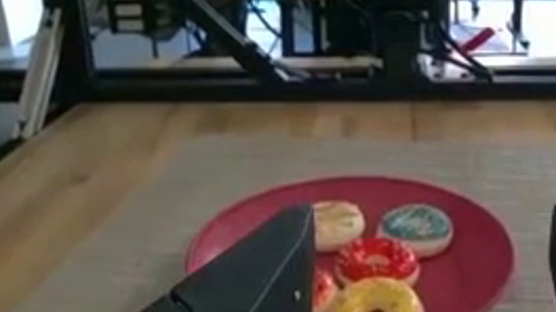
(1) Point x=306, y=171 is how far from point x=41, y=298 in centimetres?
Solution: 23.3 cm
(2) What's the range from the camera to point x=20, y=197 in centimetres?
Solution: 59.0 cm
(3) Give the depth of point x=28, y=304 relative to the camera. (in centimetres)
Solution: 44.0 cm
(4) depth from camera for point x=41, y=298
(in centimetres)
Solution: 44.6 cm
(5) Point x=405, y=72 — depth in centimetres?
Solution: 75.1 cm
(6) Find the distance between point x=306, y=171 and the camera. (in centimetres)
Solution: 59.1 cm
(7) Camera-to-point x=5, y=163 range in centimetres?
Solution: 65.6 cm
(8) How far from the camera would you say point x=375, y=157 is in centimetres?
Solution: 61.0 cm
